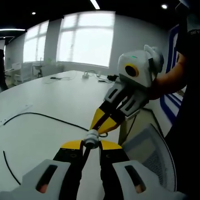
The distance between the lens and the gland at (91, 138) is 10.6 centimetres.
Of the surface at (54, 64) and the surface at (54, 124), the lower depth value goes to the surface at (54, 124).
Looking through the camera, the surface at (59, 155) is about 6.6 centimetres away.
In this image, the depth of the surface at (17, 102) is roughly 45.1 centimetres.
Measured from the camera, the farther of the surface at (82, 58) and the surface at (128, 107) is the surface at (82, 58).
The surface at (79, 46) lies at roughly 227.8 centimetres from the camera.
